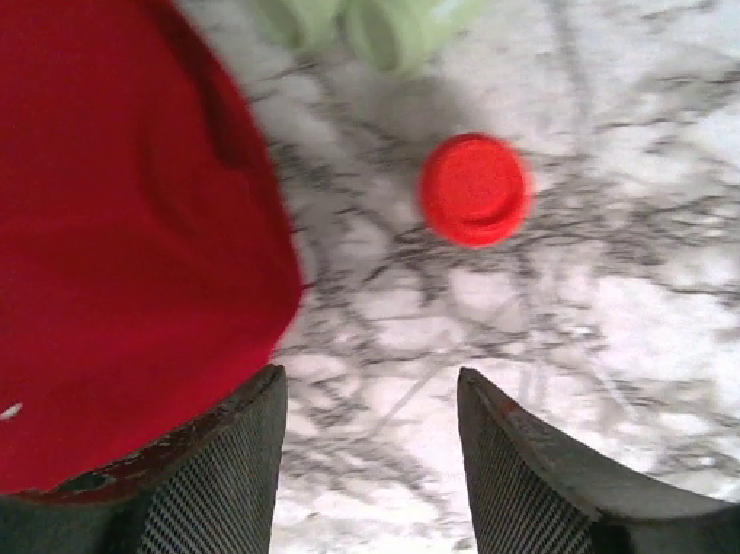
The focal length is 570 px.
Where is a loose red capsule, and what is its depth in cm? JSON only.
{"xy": [474, 188], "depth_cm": 18.5}
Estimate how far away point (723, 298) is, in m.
0.232
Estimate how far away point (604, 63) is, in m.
0.224
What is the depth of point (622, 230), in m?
0.227
